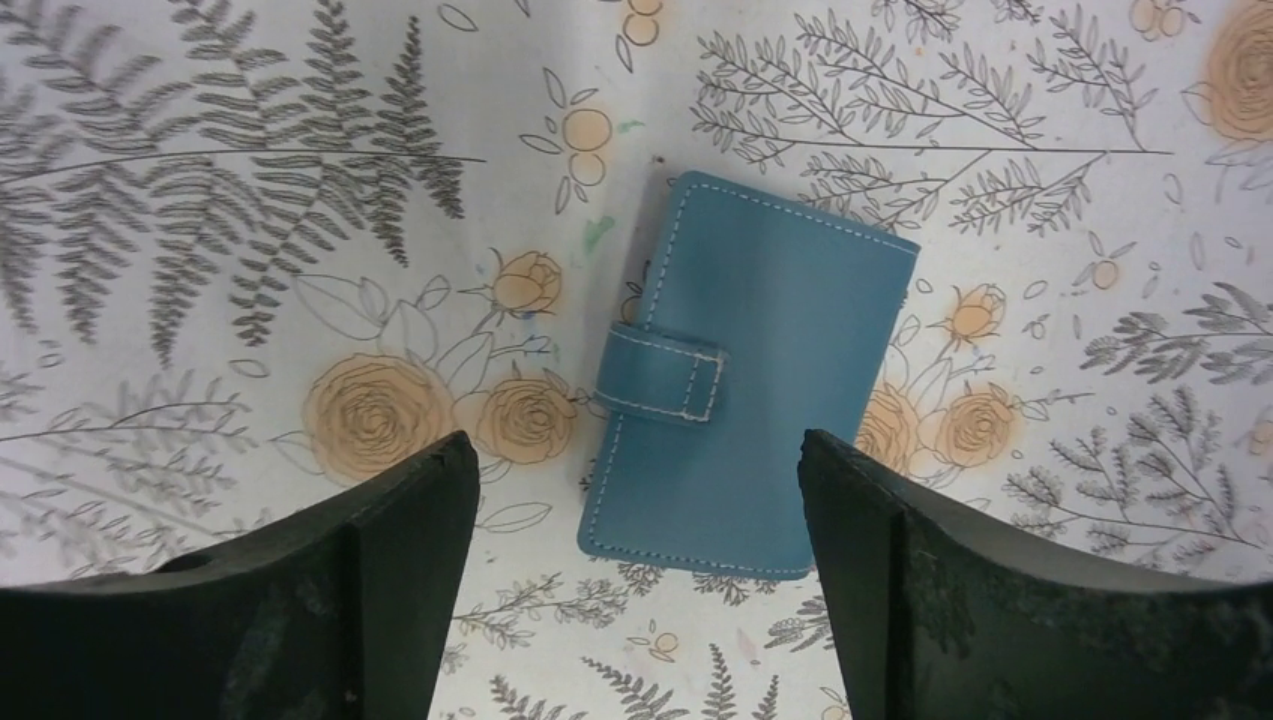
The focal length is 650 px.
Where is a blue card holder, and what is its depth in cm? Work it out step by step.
Location: (742, 377)
Edge pixels: (670, 567), (796, 201)
Span in pixels = sqrt((796 - 670)**2 + (567 - 201)**2) = 387 px
Real span ~ 11.2 cm
Depth = focal length * real span / span in pixels = 650 * 11.2 / 387 = 18.8 cm
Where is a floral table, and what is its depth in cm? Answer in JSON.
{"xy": [180, 180], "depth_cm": 15.9}
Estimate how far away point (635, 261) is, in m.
0.183
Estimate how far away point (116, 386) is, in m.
0.167
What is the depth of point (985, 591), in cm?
6.9
